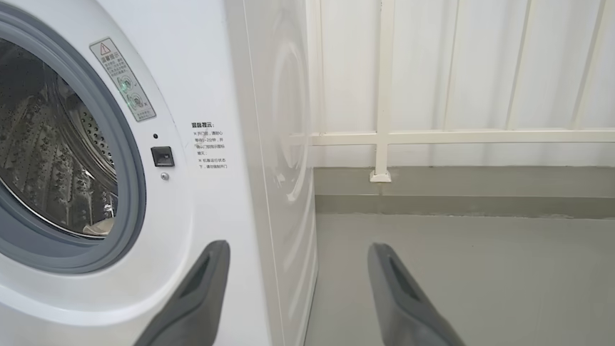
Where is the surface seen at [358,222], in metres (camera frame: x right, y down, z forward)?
(0.160, 0.159, 1.103)

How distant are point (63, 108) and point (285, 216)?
19.21 inches

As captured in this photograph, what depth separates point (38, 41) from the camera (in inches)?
13.09

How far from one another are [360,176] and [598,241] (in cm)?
68.2

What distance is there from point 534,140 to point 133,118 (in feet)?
3.771

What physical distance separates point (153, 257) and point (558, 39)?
3.986 ft

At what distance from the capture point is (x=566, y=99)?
1.105 meters

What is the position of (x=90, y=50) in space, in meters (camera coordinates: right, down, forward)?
(-0.212, -0.120, 0.332)

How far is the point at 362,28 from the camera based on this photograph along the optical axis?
106.5 centimetres

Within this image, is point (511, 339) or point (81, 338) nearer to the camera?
point (81, 338)

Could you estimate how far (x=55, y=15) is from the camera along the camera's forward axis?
0.322 m

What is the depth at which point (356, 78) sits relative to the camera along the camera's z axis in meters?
1.120

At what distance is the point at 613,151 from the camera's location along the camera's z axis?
1.186 m

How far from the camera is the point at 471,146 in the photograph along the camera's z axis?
48.79 inches

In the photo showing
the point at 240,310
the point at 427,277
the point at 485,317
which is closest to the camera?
the point at 240,310

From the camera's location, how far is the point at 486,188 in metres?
1.113

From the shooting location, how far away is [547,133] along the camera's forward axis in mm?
1097

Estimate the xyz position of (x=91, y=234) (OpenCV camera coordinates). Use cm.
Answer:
(-34.3, 9.8, 52.8)

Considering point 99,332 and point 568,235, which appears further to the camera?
point 568,235

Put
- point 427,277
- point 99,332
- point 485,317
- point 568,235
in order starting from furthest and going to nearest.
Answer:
1. point 568,235
2. point 427,277
3. point 485,317
4. point 99,332

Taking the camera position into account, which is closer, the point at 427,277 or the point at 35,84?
the point at 35,84

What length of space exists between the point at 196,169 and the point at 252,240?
0.097 metres

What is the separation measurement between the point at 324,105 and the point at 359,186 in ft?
0.956
